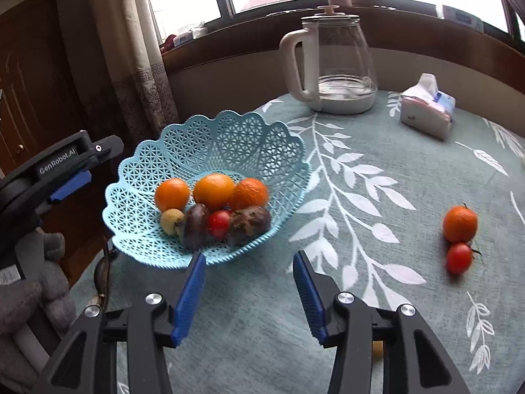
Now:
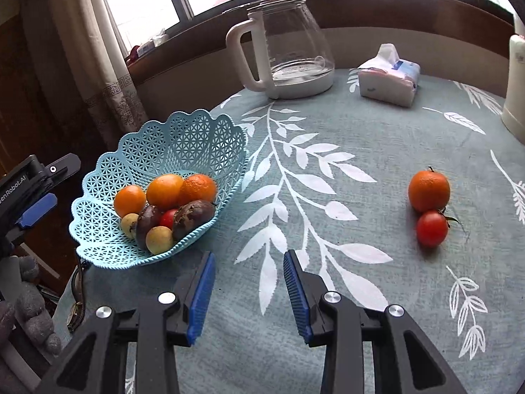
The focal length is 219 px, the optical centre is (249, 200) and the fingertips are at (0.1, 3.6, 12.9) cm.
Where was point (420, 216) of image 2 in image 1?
[451, 246]
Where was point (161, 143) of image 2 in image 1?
[206, 140]
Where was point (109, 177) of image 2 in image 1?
[147, 166]
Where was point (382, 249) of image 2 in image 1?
[418, 272]
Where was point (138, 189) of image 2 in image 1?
[183, 183]
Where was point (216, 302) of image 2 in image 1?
[268, 310]
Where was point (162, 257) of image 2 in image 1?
[222, 260]
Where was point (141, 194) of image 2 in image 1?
[186, 190]
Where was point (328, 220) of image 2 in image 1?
[374, 240]
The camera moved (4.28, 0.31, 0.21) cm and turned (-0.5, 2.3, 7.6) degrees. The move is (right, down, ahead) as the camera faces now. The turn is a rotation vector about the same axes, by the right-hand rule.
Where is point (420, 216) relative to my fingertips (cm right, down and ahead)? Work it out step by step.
In image 1: (451, 246)
Lens distortion: too large to triangulate
Depth ≈ 14.1 cm
Right of the camera ≈ 14.3 cm
Down from the camera ≈ 1.3 cm
From the fingertips = (right, down, depth) - fingertips = (14.3, 1.3, 14.1) - (0.1, 3.6, 12.9) = (14.2, -2.3, 1.2) cm
Would closing now pinch that exact spot? no
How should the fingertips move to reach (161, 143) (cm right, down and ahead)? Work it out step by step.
In image 1: (206, 140)
Lens distortion: too large to triangulate
Depth ≈ 28.0 cm
Right of the camera ≈ -12.3 cm
Down from the camera ≈ -7.9 cm
From the fingertips = (right, down, depth) - fingertips = (-12.3, -7.9, 28.0) - (0.1, 3.6, 12.9) = (-12.4, -11.5, 15.1) cm
Would closing now pinch that exact spot? no
